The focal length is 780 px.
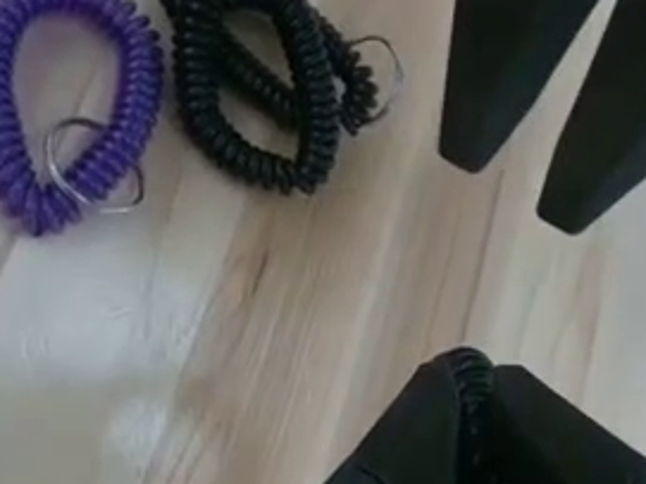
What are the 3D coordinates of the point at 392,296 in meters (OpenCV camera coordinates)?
(0.020, 0.015, 0.214)

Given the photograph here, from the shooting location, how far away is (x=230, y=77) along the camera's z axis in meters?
0.194

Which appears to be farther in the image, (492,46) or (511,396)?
(492,46)

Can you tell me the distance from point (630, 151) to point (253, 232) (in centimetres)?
9.4

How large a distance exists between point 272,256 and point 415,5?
3.68 inches

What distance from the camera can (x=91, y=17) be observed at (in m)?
0.180

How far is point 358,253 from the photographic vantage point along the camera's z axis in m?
0.211

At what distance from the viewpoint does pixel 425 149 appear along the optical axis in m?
0.228

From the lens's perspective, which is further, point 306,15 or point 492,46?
point 306,15

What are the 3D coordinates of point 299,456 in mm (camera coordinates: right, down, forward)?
(-5, 53, 193)

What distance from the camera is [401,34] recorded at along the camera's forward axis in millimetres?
230

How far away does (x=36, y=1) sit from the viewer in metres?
0.171

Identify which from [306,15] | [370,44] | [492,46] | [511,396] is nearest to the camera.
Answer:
[511,396]

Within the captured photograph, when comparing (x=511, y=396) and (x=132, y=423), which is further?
(x=132, y=423)

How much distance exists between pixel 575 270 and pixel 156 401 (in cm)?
14.6

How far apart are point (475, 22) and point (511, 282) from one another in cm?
11.9

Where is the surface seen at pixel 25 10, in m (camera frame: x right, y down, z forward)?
(-0.062, -0.048, 0.169)

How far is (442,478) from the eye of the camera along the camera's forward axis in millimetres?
71

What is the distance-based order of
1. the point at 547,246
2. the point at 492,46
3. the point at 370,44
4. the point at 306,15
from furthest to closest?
the point at 547,246 > the point at 370,44 > the point at 306,15 > the point at 492,46

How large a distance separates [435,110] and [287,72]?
0.167 feet

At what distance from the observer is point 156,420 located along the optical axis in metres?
0.177

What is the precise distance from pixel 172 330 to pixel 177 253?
0.058 feet

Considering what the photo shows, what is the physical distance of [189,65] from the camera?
7.29 inches
